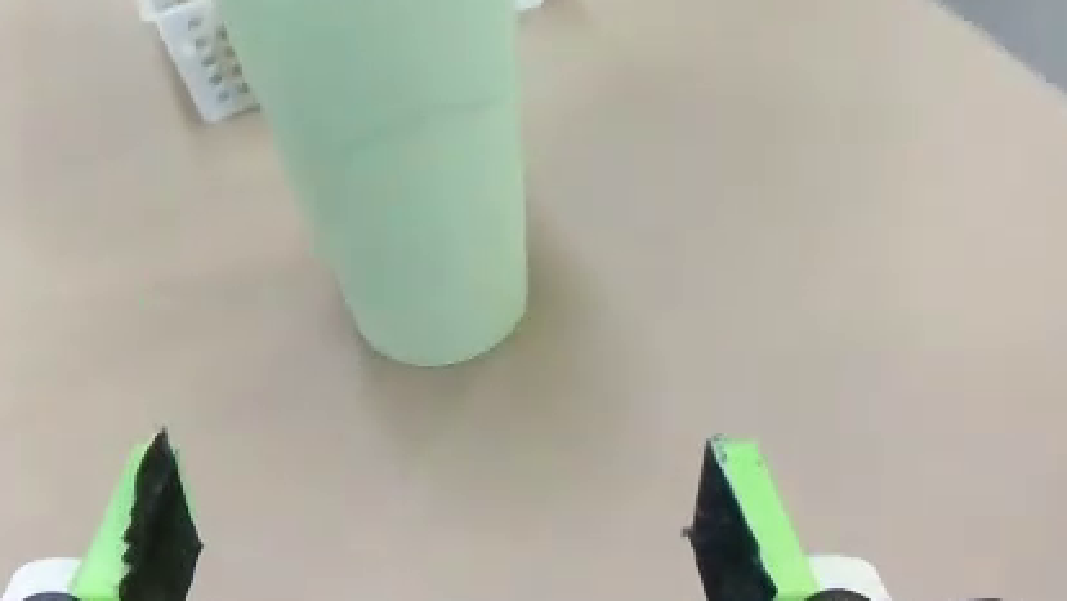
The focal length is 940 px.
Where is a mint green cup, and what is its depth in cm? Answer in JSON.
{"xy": [385, 60], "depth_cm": 23.2}
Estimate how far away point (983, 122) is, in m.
0.371
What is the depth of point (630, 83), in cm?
43.0
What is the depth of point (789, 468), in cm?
26.9
